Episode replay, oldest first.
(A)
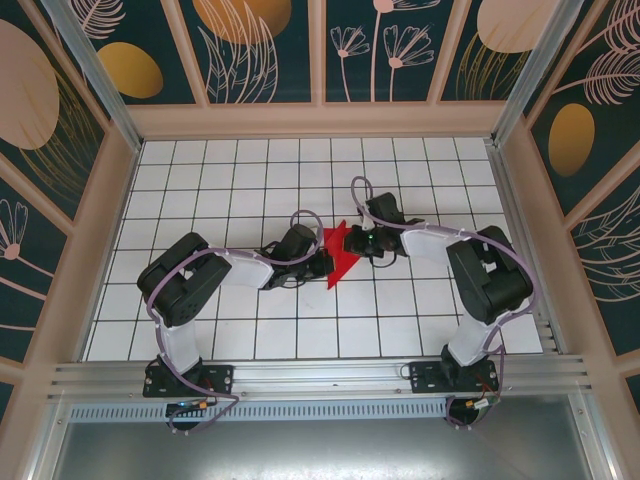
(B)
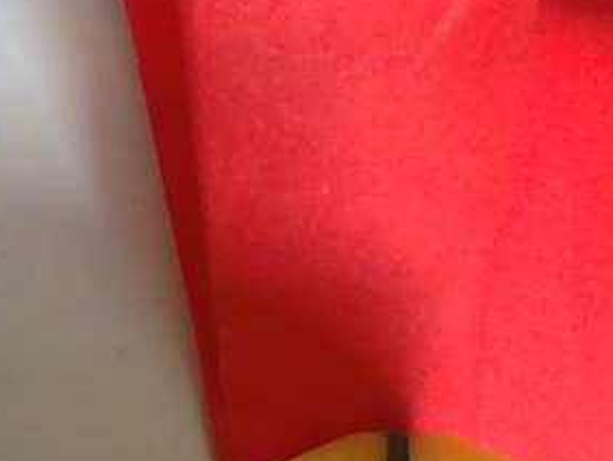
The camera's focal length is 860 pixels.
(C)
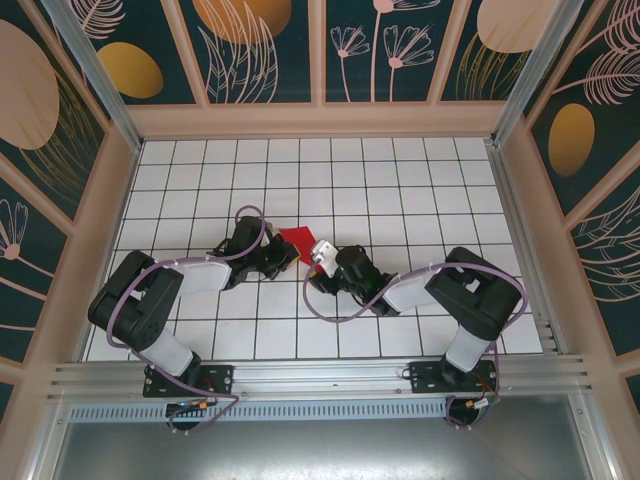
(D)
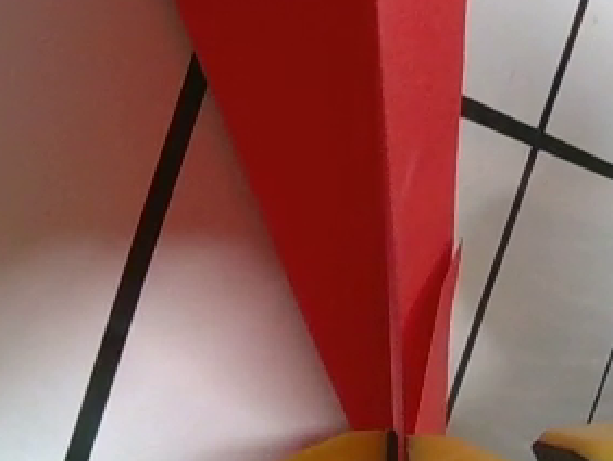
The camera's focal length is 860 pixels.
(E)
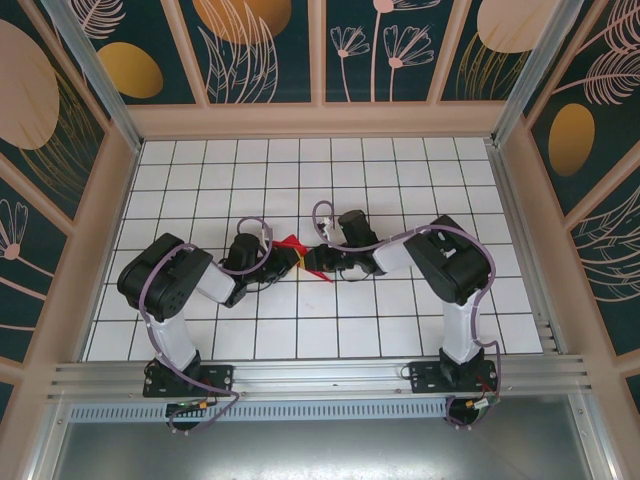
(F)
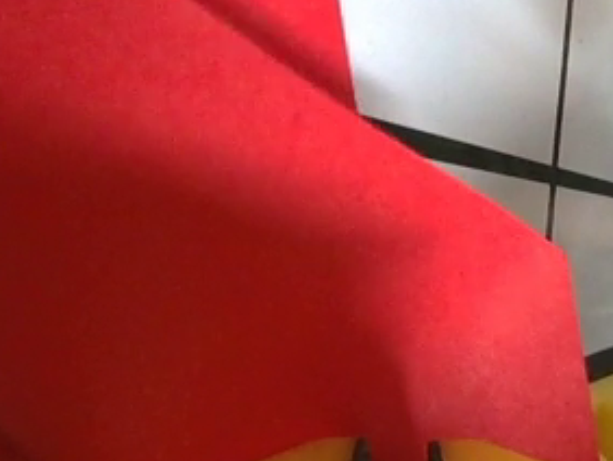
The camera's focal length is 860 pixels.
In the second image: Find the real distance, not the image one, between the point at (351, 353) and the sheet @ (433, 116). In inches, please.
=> 1.0 inches.
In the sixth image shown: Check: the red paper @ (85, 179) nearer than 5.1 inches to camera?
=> Yes.
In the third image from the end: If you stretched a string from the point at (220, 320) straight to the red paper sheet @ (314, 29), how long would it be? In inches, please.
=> 1.9 inches.
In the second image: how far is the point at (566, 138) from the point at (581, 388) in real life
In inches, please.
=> 1.3 inches.
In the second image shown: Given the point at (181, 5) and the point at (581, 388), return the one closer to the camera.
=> The point at (181, 5).
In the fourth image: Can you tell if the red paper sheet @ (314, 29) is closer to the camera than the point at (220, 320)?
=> Yes.
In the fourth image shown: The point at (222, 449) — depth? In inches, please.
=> 5.5 inches.
